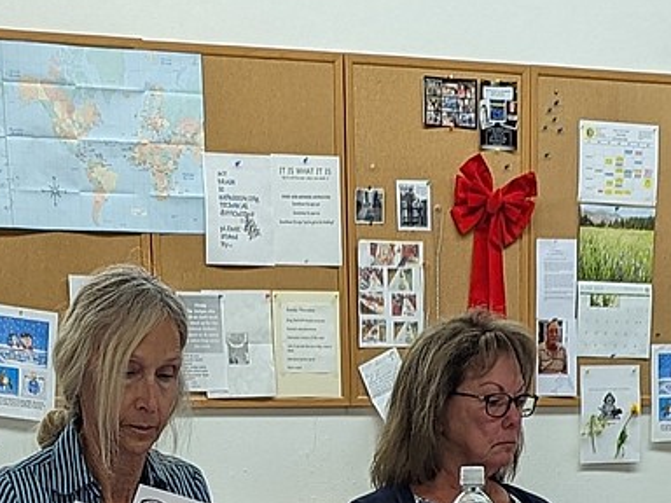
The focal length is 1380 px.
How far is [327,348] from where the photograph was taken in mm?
3574

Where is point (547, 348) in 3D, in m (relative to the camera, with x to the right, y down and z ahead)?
(0.57, 0.26, 3.85)

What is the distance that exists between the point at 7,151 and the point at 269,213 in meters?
0.69

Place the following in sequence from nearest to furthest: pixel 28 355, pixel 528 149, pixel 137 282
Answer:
pixel 137 282 → pixel 28 355 → pixel 528 149

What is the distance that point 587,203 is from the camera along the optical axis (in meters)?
3.89

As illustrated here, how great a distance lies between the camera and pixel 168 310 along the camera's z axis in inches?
83.0

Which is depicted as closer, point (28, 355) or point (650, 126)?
point (28, 355)

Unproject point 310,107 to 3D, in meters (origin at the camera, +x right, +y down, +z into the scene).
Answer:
(-0.07, -0.37, 3.55)

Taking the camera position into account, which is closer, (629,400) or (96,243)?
(96,243)

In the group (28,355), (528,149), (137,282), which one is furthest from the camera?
(528,149)

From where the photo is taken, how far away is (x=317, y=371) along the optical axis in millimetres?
3563

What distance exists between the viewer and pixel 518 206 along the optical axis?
3.78m

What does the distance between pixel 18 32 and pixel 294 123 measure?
29.3 inches

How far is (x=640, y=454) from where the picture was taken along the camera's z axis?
397 cm

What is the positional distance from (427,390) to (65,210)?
1292 millimetres

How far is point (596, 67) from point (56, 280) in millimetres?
1631

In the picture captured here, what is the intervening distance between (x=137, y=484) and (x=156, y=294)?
29 cm

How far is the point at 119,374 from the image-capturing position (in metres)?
2.02

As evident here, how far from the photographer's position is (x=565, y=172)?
3.86m

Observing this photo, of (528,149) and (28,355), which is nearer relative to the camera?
(28,355)

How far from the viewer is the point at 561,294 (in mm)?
3861

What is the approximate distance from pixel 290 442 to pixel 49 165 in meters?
0.95

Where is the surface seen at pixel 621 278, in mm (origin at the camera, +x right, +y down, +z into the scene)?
(783, 76, 3929)
